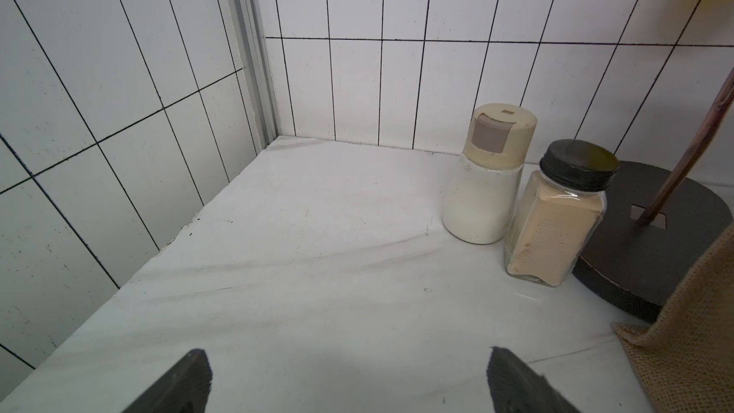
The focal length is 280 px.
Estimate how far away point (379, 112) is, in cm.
43.5
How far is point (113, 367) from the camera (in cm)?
19.7
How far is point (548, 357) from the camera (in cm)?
19.4
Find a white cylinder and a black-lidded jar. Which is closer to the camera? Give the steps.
White cylinder: pixel (479, 198), depth ≈ 23.8 cm
Black-lidded jar: pixel (563, 202), depth ≈ 18.7 cm
Depths: 18.7 < 23.8
Closer to the camera: black-lidded jar
